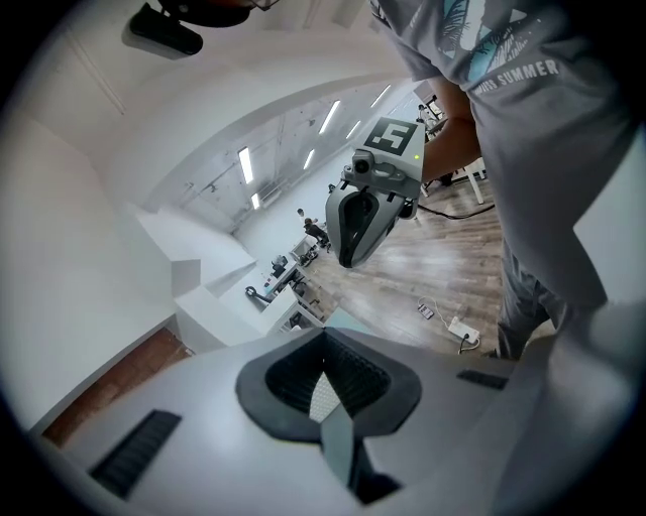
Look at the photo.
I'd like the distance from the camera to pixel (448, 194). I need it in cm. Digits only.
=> 213.0
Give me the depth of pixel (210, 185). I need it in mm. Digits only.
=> 2426
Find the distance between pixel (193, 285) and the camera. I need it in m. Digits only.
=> 0.892
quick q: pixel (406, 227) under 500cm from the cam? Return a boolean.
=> true
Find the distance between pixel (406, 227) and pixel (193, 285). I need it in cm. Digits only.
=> 299.6
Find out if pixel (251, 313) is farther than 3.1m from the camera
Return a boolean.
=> false
